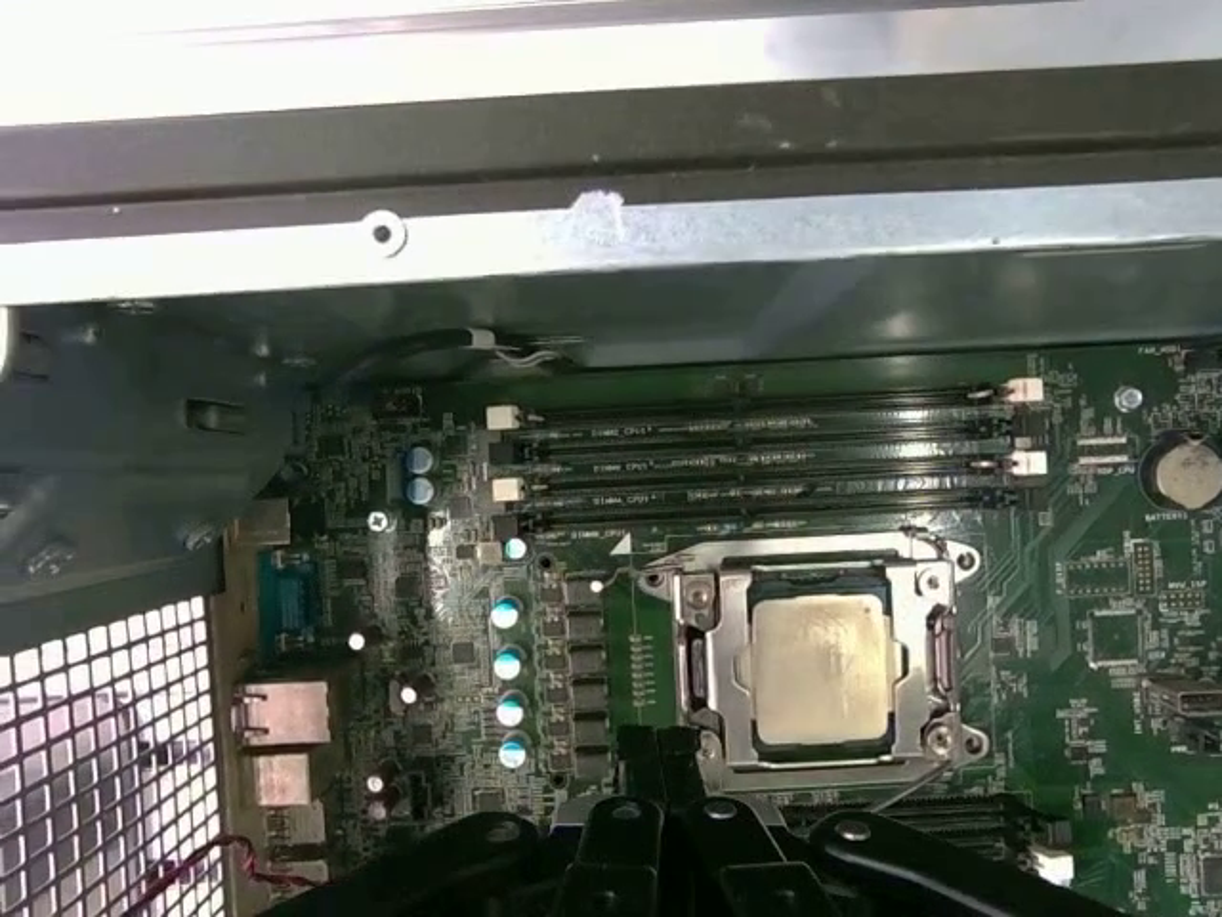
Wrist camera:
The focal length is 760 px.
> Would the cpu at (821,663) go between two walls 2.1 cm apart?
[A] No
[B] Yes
[A] No
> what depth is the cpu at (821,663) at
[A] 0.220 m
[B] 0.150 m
[A] 0.220 m
